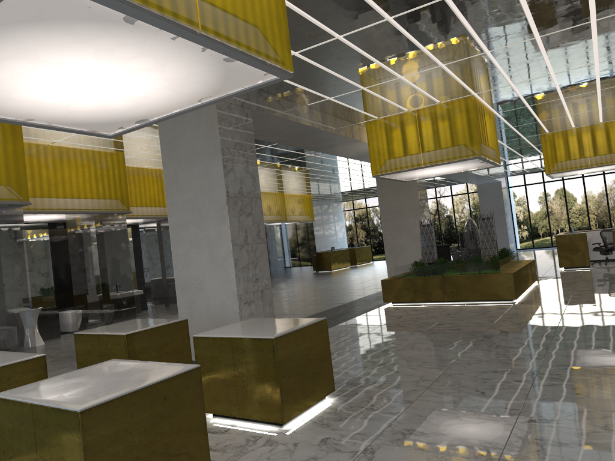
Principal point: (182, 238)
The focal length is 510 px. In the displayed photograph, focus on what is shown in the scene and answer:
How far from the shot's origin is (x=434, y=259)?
17.5 meters

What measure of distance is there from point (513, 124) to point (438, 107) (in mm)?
6633

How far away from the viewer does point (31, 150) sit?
14221 mm

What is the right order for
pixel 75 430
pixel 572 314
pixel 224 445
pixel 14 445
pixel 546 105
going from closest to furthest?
1. pixel 75 430
2. pixel 14 445
3. pixel 224 445
4. pixel 572 314
5. pixel 546 105

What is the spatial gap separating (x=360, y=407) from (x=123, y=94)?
16.5 ft

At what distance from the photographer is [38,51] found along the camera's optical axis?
14.6ft

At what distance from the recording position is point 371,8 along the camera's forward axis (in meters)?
8.25

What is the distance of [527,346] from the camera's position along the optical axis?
9178mm

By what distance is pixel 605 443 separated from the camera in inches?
197

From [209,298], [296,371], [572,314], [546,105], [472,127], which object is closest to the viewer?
[296,371]

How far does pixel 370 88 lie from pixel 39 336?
38.7 ft

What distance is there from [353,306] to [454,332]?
610 centimetres

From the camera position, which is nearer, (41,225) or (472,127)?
(472,127)

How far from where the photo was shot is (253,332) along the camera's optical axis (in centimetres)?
679

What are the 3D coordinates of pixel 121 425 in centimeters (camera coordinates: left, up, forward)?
(52, -155, 425)

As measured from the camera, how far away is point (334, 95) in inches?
511

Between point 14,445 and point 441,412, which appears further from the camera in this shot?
point 441,412

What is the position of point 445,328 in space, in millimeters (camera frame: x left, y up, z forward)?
(-5962, -2052, 11635)

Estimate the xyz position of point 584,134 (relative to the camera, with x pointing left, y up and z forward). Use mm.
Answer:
(-16737, 4319, 21368)

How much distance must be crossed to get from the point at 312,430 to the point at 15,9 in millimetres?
5422

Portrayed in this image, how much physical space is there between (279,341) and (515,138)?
72.0 ft

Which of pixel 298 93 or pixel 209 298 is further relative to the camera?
pixel 298 93

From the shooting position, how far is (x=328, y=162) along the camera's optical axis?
78.6ft
